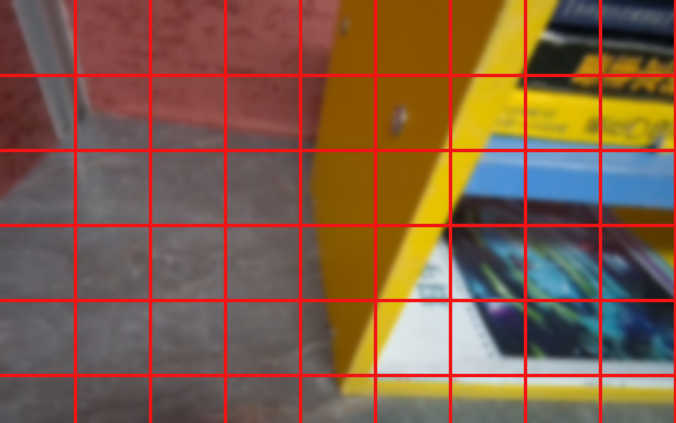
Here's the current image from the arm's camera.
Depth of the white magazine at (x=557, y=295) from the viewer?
274 millimetres
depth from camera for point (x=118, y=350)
181 millimetres
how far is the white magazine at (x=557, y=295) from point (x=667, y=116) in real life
169 millimetres
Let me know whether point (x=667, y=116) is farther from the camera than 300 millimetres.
no
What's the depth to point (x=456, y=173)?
117 millimetres
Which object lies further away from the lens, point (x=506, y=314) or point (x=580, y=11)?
point (x=506, y=314)
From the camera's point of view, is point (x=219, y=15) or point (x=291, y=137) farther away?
point (x=291, y=137)
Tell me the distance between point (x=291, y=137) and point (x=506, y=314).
308 millimetres
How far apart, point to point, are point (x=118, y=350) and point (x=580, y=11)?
240 millimetres
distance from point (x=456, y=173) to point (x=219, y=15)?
353 millimetres
